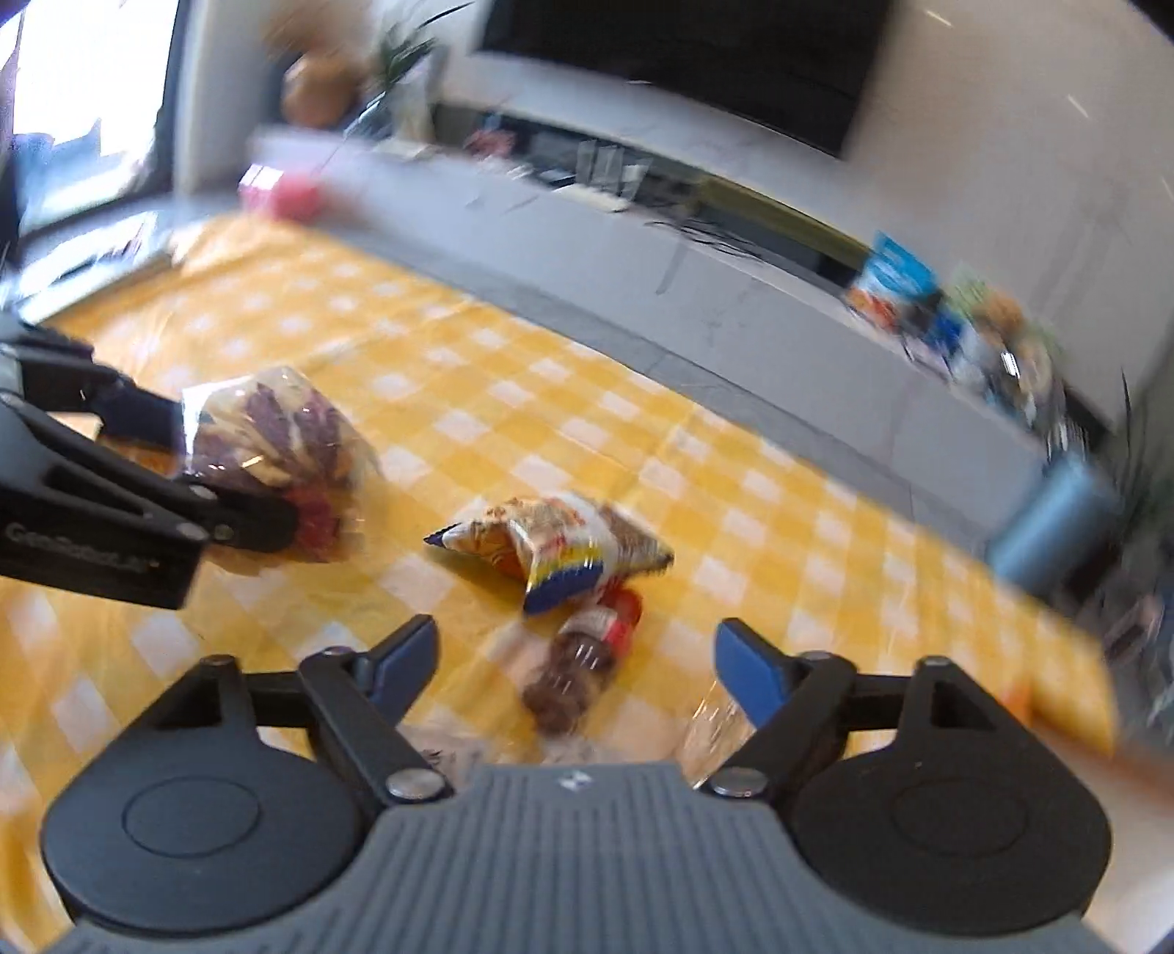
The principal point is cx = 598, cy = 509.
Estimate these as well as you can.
Give the 3D coordinates of the bottle relative to the camera origin, in inches, with the axis convention x right, y forward, z up. (0.2, 8.6, -2.3)
